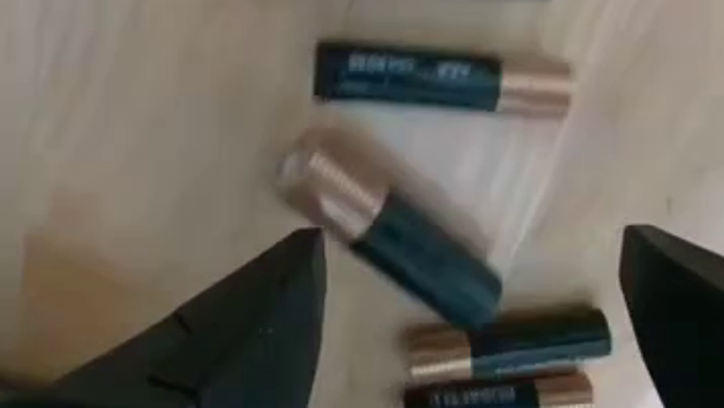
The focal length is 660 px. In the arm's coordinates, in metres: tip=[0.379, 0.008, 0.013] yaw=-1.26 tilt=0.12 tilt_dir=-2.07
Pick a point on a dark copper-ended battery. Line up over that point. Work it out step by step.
Dark copper-ended battery: pixel (335, 185)
Where the gripper would land: (460, 201)
Offset right in the image: about -0.023 m
Offset up in the image: about 0.007 m
Image right, in the arm's axes = (cos(yaw), sin(yaw)) = (cos(-1.26), sin(-1.26)) = (0.306, -0.952)
Image up, in the arm's axes = (-sin(yaw), cos(yaw)) = (0.952, 0.306)
Move = offset right * image right + offset up * image up = -0.023 * (0.306, -0.952) + 0.007 * (0.952, 0.306) = (0.000, 0.024) m
Target = tip + move = (0.379, 0.008) + (0.000, 0.024) = (0.379, 0.032) m
Length of the move = sqrt(0.000^2 + 0.024^2) = 0.024 m
Lined up already (within 0.02 m)? 0.024 >= 0.02, so no
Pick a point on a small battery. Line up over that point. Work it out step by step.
Small battery: pixel (548, 342)
Where the gripper would land: (460, 201)
Offset right in the image: about 0.019 m
Offset up in the image: about -0.035 m
Image right, in the arm's axes = (cos(yaw), sin(yaw)) = (cos(-1.26), sin(-1.26)) = (0.306, -0.952)
Image up, in the arm's axes = (-sin(yaw), cos(yaw)) = (0.952, 0.306)
Move = offset right * image right + offset up * image up = 0.019 * (0.306, -0.952) + (-0.035) * (0.952, 0.306) = (-0.028, -0.029) m
Target = tip + move = (0.379, 0.008) + (-0.028, -0.029) = (0.351, -0.021) m
Length of the move = sqrt((-0.028)^2 + (-0.029)^2) = 0.040 m
Lined up already (within 0.02 m)? 0.040 >= 0.02, so no
